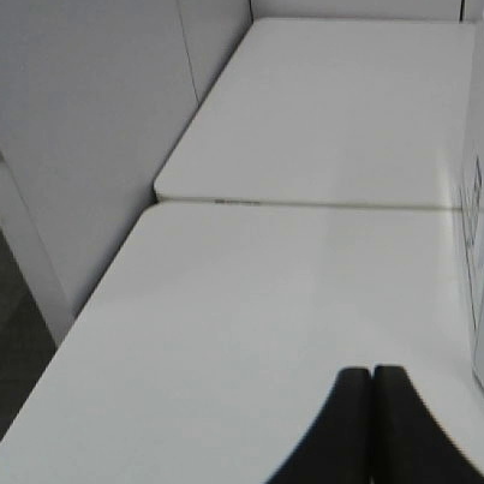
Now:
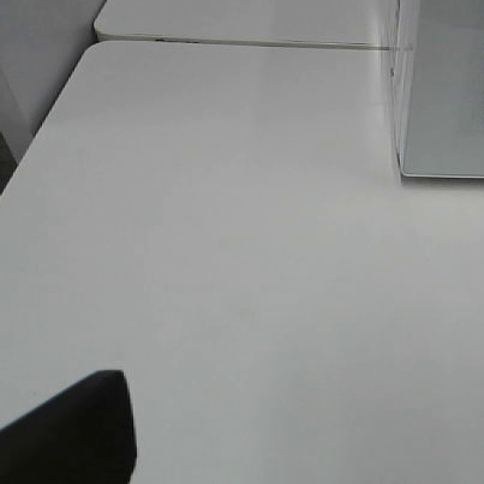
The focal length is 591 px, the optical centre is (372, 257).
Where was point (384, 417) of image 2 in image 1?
out of view
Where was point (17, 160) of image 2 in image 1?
[57, 343]
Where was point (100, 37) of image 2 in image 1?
[159, 198]
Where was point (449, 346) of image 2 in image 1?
out of view
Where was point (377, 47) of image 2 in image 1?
[449, 208]
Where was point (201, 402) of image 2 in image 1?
out of view
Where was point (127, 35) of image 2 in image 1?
[187, 196]
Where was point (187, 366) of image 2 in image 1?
out of view
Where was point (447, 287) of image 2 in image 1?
out of view
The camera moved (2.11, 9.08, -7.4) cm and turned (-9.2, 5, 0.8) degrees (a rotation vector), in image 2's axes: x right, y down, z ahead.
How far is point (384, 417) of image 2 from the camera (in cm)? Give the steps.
In image 1: out of view, so can't triangulate
Depth by eye ~ 38.4 cm
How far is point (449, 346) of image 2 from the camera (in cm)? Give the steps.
In image 1: out of view, so can't triangulate
Depth by eye ~ 42.1 cm
